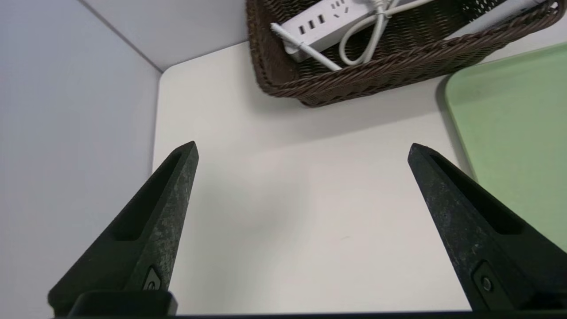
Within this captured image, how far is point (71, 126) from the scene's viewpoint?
345mm

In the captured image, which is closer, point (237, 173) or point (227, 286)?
point (227, 286)

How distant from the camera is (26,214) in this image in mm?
284

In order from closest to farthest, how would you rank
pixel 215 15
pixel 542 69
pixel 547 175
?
1. pixel 547 175
2. pixel 542 69
3. pixel 215 15

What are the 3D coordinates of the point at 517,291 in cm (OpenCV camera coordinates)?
(5.4, 3.0, 6.5)

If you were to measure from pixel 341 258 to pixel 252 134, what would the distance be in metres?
0.208

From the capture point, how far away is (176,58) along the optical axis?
0.504 meters

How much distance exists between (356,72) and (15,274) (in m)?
0.380

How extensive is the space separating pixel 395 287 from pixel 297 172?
0.171 meters

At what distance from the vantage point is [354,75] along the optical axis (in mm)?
285

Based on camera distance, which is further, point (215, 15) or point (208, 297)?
point (215, 15)

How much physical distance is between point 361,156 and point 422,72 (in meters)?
0.119

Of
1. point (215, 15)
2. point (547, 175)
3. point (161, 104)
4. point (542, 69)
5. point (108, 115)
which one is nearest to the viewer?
point (547, 175)

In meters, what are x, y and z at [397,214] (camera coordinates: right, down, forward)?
(0.128, 0.060, 0.318)

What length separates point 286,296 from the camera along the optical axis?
0.324 metres

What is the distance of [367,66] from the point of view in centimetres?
28.1

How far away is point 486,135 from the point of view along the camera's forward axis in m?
0.316

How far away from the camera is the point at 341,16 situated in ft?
1.166

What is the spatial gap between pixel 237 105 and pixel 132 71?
186 millimetres

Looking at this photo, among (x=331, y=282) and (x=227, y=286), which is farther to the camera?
(x=227, y=286)

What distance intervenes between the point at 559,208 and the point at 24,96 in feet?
1.816

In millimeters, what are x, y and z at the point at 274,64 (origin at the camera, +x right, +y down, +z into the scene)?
(-10, -120, 355)

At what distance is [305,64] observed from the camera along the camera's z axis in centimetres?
41.1
